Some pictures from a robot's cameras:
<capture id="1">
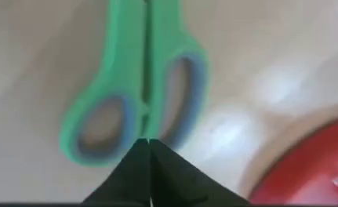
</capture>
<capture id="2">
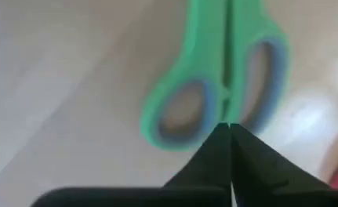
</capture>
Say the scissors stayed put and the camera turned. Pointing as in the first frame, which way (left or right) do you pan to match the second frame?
left
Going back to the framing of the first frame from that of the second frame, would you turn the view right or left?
right
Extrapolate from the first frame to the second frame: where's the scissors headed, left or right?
right
